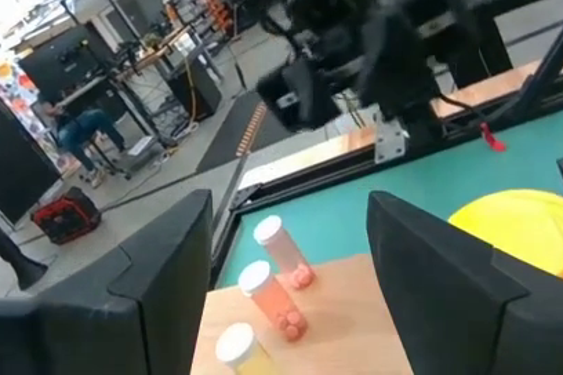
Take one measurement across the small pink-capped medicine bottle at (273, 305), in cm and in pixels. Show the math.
True span ~ 6.5 cm
Opposite edges: (248, 267), (295, 338)
Span in the image = sqrt((295 - 248)**2 + (338 - 267)**2) = 85 px
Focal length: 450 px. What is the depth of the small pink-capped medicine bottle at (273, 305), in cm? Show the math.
Distance = focal length * true span / span in the image = 450 * 6.5 / 85 = 34.4 cm
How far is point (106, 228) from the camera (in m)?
3.735
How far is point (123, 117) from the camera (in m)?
4.664
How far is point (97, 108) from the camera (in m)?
4.412
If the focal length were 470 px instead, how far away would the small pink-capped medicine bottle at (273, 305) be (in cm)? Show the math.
Distance = focal length * true span / span in the image = 470 * 6.5 / 85 = 35.9 cm
